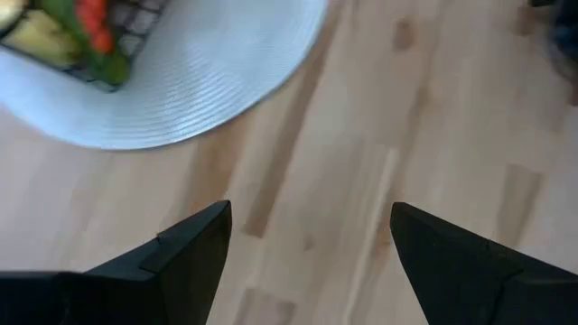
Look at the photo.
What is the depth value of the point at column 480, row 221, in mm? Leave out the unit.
248

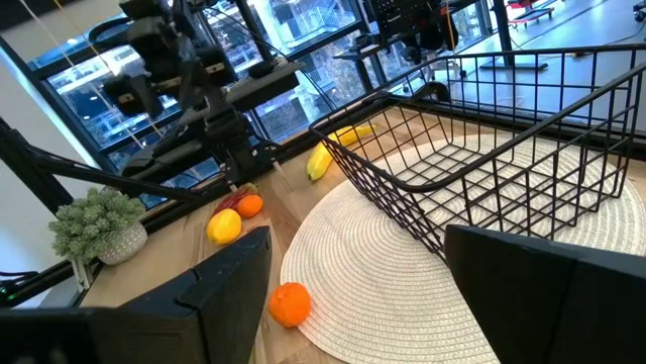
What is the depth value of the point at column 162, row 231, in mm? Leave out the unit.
711

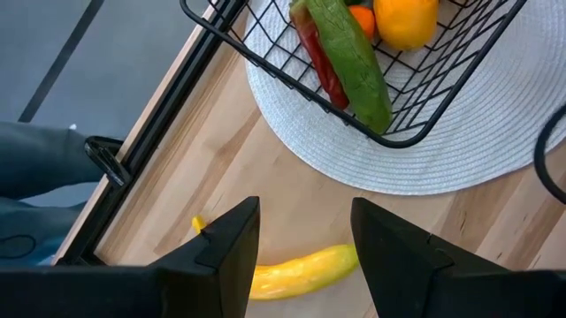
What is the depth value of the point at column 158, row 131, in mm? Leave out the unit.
354

